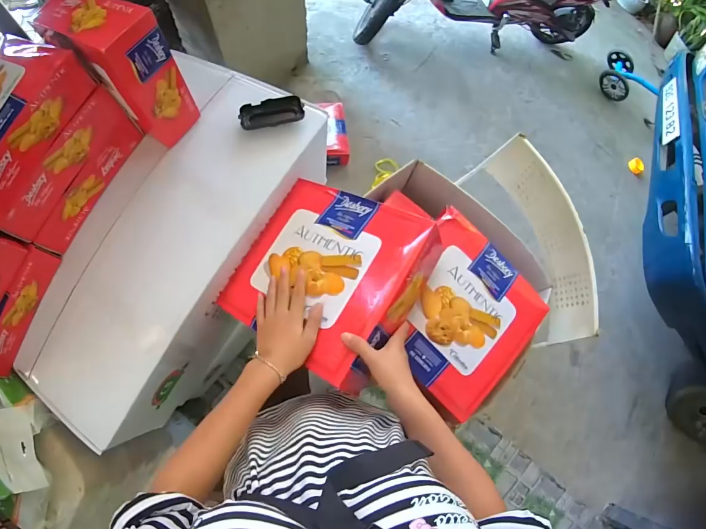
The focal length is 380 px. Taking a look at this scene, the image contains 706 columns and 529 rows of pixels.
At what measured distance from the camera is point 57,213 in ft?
1.58

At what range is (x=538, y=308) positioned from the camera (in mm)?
626

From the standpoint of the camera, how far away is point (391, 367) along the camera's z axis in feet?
1.55

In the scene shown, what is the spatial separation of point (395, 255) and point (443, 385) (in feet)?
0.79

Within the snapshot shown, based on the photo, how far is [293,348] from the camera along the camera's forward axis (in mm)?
478

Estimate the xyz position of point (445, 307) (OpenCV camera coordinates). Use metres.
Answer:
(0.156, 0.069, 0.612)

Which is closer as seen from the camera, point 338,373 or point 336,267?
point 338,373

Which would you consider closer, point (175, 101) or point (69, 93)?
point (69, 93)

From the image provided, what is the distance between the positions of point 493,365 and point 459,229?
24.3 cm

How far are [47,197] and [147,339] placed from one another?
0.951 ft

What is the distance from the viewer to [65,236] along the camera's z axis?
0.52 m

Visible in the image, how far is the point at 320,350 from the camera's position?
50.1cm

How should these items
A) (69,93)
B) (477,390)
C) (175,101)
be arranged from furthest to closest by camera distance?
(477,390)
(175,101)
(69,93)

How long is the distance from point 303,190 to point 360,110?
1132 mm

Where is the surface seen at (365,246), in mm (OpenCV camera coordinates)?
(19, -26, 549)

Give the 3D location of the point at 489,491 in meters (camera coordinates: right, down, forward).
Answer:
(0.175, 0.262, 0.368)

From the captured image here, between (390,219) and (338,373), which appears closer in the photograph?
(338,373)

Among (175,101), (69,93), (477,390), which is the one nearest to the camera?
(69,93)

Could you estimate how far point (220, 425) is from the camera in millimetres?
388

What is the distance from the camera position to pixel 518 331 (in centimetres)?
61.5

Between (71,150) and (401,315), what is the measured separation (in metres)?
0.57

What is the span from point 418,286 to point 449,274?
0.318ft

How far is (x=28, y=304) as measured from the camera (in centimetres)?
46.7
